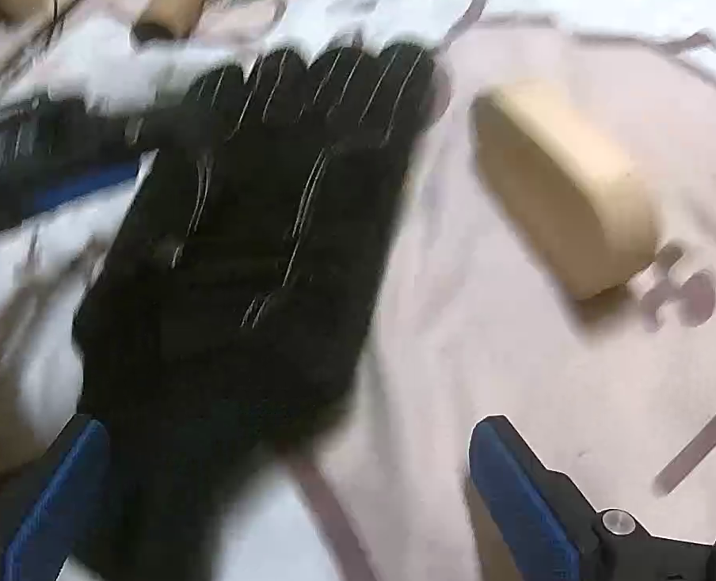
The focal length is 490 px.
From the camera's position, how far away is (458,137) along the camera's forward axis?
210mm

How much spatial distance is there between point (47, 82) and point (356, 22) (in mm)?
289

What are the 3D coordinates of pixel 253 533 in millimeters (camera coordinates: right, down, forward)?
(-31, 77, 139)

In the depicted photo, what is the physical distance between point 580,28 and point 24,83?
1.531ft

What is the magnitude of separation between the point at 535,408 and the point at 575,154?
0.253ft

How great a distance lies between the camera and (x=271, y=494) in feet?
0.476

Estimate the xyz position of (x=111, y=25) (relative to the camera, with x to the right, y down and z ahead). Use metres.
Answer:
(-0.238, -0.268, 0.391)

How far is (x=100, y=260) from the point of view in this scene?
0.219 meters

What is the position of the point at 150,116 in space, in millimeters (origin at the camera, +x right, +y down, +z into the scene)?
(-63, -55, 136)

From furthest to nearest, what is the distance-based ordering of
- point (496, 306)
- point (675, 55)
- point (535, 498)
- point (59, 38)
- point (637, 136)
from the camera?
1. point (59, 38)
2. point (675, 55)
3. point (637, 136)
4. point (496, 306)
5. point (535, 498)

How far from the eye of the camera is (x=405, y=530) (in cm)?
12.9

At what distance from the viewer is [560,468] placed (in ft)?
0.417

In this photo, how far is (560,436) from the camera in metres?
0.132

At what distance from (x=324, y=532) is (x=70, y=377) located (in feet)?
0.423

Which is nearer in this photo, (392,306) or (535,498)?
(535,498)

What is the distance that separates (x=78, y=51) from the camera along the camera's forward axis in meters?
0.373

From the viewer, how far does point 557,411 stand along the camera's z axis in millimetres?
137

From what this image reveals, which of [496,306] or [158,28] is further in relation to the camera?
[158,28]

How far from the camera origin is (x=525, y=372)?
0.146 meters

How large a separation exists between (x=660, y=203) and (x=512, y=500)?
0.138 metres

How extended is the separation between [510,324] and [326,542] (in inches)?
3.55

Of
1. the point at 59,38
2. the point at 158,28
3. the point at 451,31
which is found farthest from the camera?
the point at 59,38
